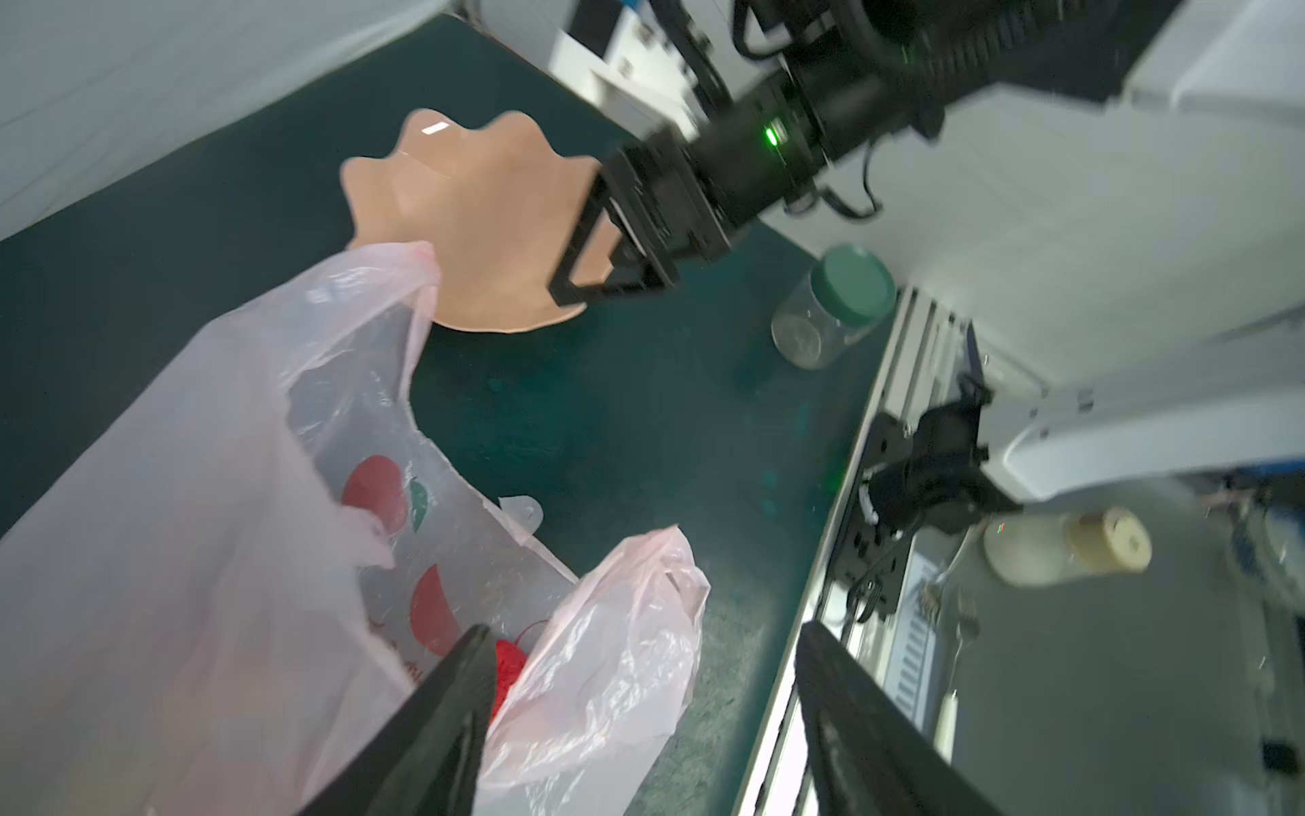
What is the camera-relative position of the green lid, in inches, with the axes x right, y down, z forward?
(6.9, -3.3, 16.9)
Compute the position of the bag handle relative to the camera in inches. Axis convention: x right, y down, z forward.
(-0.4, 3.9, 8.0)
